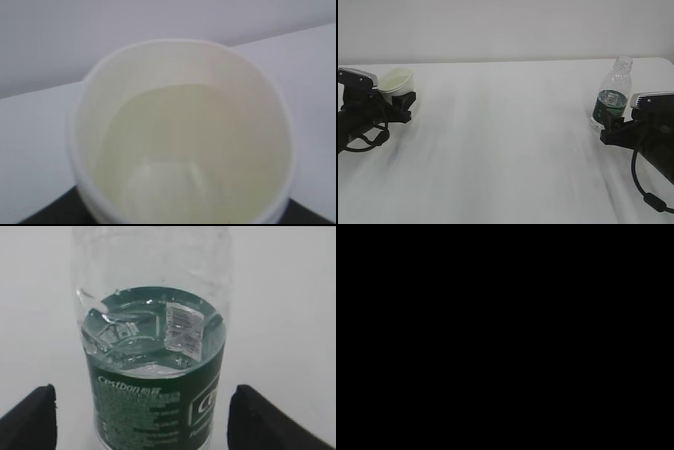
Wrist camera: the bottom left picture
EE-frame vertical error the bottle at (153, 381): 0.4 cm up
